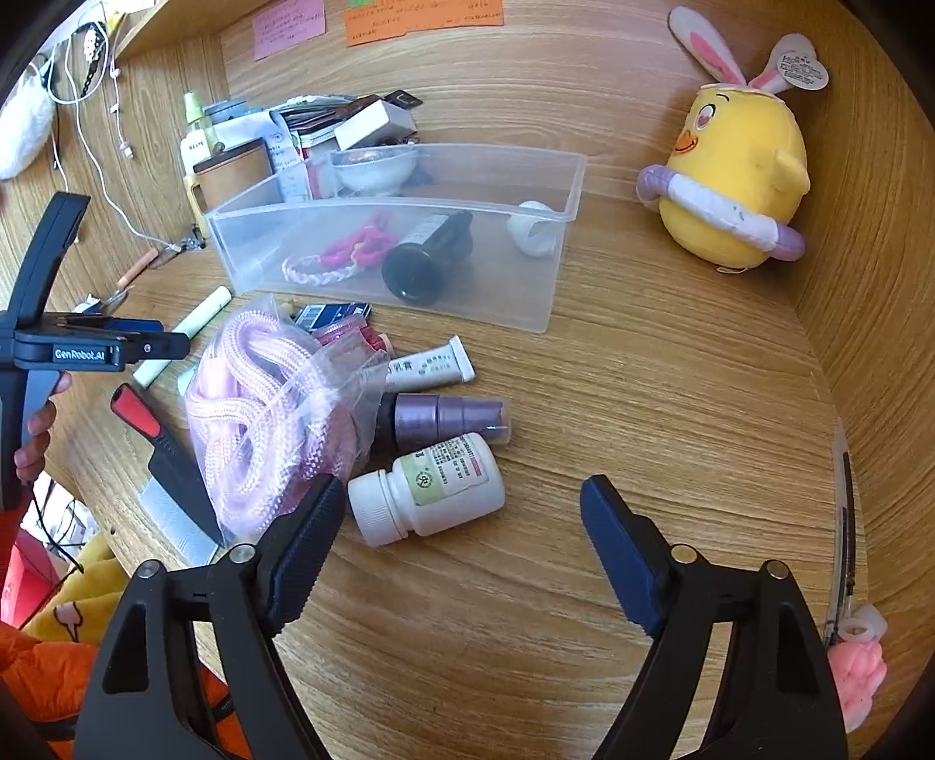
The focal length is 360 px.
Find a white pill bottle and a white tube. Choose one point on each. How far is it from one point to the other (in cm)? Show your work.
White pill bottle: pixel (449, 484), depth ≈ 11.1 cm
White tube: pixel (219, 299), depth ≈ 23.8 cm
Difference across the image ≈ 21.7 cm
Depth difference = 23.8 - 11.1 = 12.7 cm
Total distance = √(difference across the image² + depth difference²) = √(21.7² + 12.7²) = 25.1 cm
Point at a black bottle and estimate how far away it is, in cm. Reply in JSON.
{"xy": [420, 265], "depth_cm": 18.7}
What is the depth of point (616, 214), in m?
0.322
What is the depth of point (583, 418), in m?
0.157
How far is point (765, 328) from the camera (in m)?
0.196
